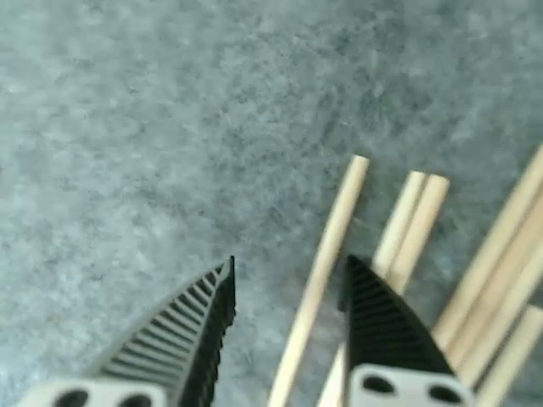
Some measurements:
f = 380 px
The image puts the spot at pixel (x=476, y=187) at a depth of 0.125m.
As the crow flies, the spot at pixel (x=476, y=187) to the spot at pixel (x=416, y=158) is 0.021m.
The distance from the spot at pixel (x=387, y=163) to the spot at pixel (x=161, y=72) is 0.086m.
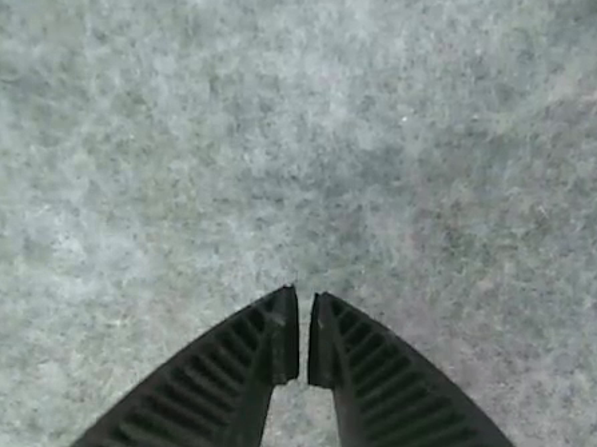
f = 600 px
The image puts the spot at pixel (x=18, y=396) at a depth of 0.146m.
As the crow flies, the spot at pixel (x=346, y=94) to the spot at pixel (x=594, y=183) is 0.059m.
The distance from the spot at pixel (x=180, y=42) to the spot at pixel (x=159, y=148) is 0.023m.
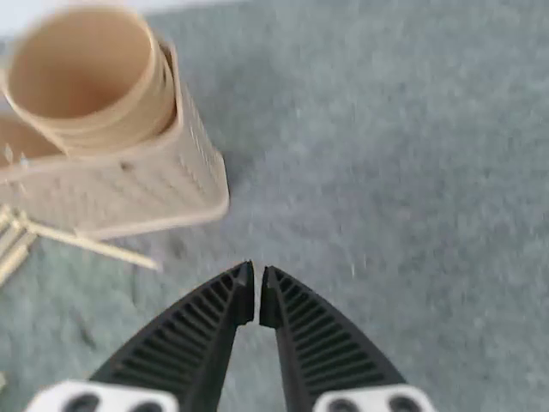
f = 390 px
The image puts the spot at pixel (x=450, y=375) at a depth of 0.310m.
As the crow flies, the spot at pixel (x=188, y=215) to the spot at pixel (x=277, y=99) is 0.149m.
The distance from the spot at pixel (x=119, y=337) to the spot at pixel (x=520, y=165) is 0.386m.
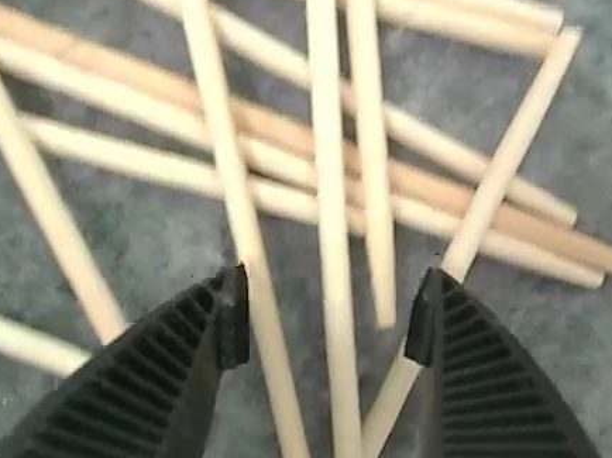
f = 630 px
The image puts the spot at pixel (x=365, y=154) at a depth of 0.141m.
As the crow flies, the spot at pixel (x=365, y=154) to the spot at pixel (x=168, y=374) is 0.066m.
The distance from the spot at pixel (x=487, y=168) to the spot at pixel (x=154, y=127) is 0.077m.
